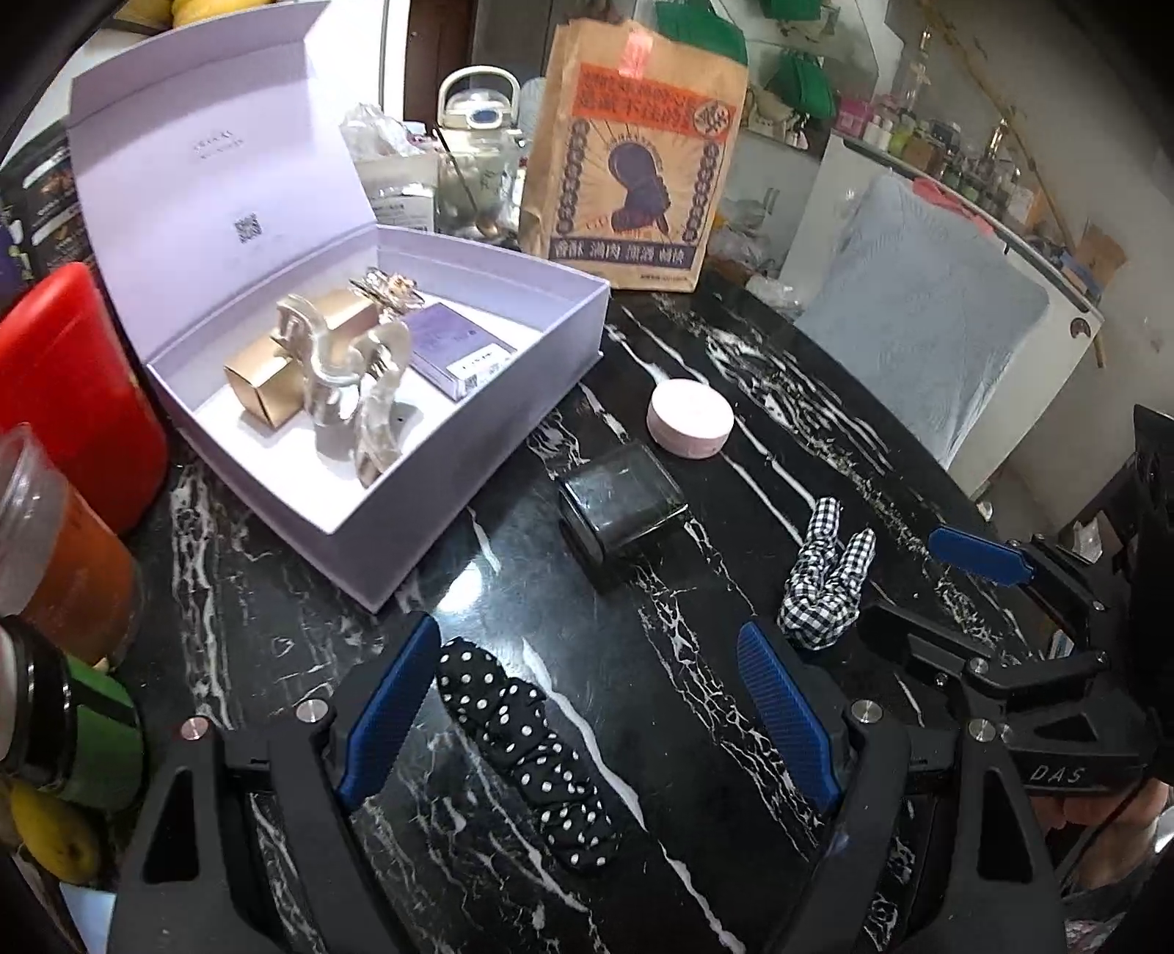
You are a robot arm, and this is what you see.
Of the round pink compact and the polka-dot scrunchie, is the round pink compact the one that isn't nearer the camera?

yes

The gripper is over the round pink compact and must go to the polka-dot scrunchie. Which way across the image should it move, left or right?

left

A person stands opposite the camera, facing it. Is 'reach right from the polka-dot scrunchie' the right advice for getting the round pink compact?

no

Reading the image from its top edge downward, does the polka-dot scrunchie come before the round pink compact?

no

